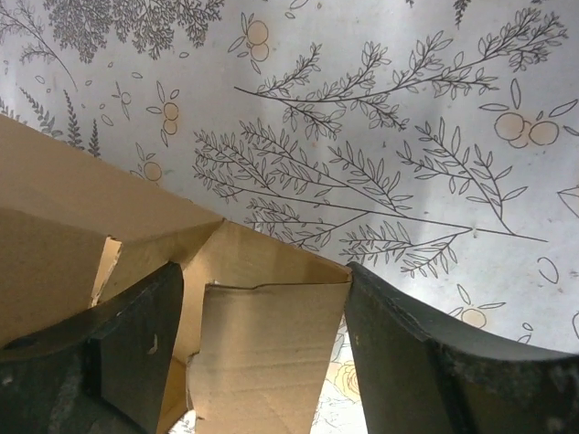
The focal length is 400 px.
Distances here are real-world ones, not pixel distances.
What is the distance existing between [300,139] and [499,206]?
82 millimetres

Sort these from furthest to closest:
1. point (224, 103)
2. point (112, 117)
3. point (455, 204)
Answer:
1. point (112, 117)
2. point (224, 103)
3. point (455, 204)

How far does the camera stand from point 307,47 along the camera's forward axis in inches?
6.39

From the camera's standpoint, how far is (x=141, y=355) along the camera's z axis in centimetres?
9.8

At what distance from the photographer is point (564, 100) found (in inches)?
5.26

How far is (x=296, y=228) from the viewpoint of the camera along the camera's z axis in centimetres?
18.9

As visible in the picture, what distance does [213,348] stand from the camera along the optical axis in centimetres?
14.4

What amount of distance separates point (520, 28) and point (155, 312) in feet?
0.476

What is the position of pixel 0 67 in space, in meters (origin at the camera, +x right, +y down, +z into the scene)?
(-0.190, -0.099, 0.247)

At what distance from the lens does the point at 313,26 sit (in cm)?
15.9

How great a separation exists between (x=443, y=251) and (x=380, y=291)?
0.067 m

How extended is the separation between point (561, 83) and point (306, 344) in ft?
0.399

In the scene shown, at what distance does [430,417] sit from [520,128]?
11.0cm

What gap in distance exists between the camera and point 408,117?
154 millimetres

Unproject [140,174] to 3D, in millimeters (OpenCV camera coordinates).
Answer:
(-86, -24, 221)

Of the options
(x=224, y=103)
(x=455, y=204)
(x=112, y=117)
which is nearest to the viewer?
(x=455, y=204)

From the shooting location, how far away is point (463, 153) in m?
0.150

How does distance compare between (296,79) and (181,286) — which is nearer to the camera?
(181,286)

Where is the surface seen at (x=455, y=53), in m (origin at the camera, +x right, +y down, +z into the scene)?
(0.058, -0.057, 0.142)

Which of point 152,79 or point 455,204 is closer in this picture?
point 455,204

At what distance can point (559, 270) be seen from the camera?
14.8 centimetres
